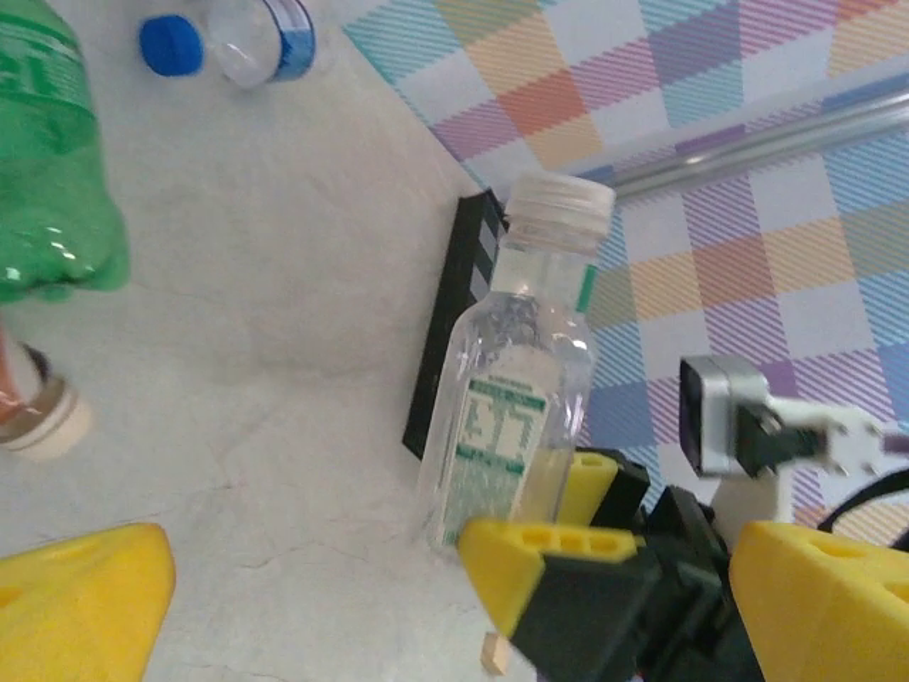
The photo shows the blue label, relative to the white bottle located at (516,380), on the left.
The way the white bottle must go, vertically in the frame, to land at the blue label is up.
the white bottle is the destination; in depth from the camera, the blue label goes closer
